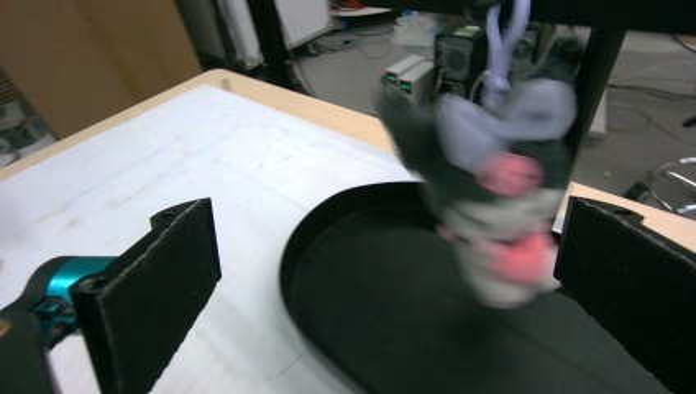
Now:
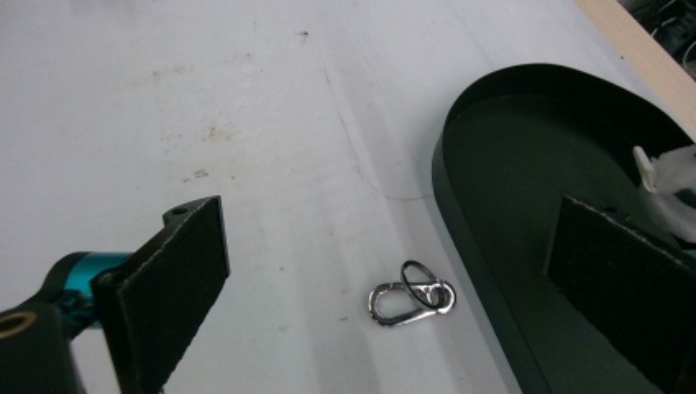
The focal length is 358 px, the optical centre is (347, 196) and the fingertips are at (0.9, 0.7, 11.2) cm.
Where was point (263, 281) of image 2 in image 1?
out of view
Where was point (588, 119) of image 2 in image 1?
[397, 211]
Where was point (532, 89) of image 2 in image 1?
[343, 213]
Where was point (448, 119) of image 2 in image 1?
[285, 268]
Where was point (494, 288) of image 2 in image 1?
out of view
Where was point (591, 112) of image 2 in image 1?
[396, 205]
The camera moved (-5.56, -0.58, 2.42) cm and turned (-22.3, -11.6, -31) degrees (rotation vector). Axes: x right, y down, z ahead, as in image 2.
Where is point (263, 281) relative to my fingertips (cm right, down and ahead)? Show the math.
In image 1: out of view, so can't triangulate
Estimated depth ≈ 20.0 cm
Right of the camera = (x − centre x) × depth ÷ focal length = (263 − 347) × 20.0 ÷ 358 = -4.7 cm
Down from the camera = (y − centre y) × depth ÷ focal length = (281 − 196) × 20.0 ÷ 358 = 4.7 cm
From the fingertips = (right, down, depth) − fingertips = (-4.7, 4.7, 20.0) − (0.9, 0.7, 11.2) = (-5.6, 4.0, 8.8) cm
Would closing now pinch that exact spot? no
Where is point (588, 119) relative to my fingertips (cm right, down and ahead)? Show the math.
In image 1: (397, 211)
Lens distortion: small
With the camera's turn undone = (397, 211) rotated by (22.3, 11.6, 31) degrees = (498, 118)
Shift in x = 498 − 588 = -90 px
Pixels from centre = 498 − 347 = 151 px
Depth = (focal length × move right − pixels from centre × move ahead) ÷ shift = (358 × (-5.56) − 151 × 2.42) ÷ (-90) = (-1990.48 − 365.42) ÷ (-90) = -2355.9 ÷ (-90) = 26.2 cm
Right of the camera ≈ 17.8 cm
Down from the camera ≈ -5.7 cm
From the fingertips = (right, down, depth) − fingertips = (17.8, -5.7, 26.2) − (0.9, 0.7, 11.2) = (16.9, -6.4, 15.0) cm
Would closing now pinch that exact spot? no
